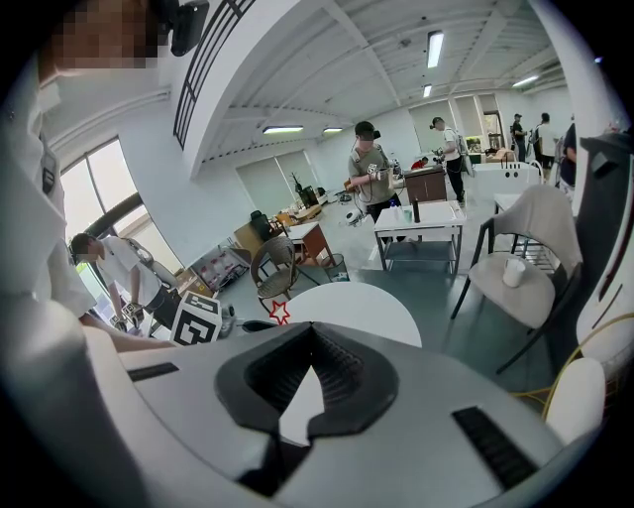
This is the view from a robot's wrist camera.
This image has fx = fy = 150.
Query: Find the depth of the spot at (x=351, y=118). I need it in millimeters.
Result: Approx. 4326 millimeters
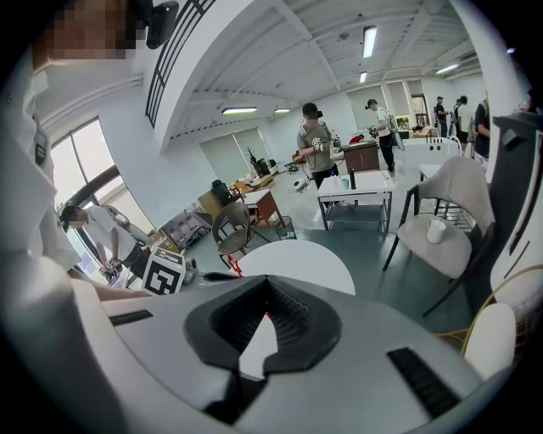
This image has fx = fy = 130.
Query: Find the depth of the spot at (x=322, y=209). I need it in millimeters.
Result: Approx. 1315 millimeters
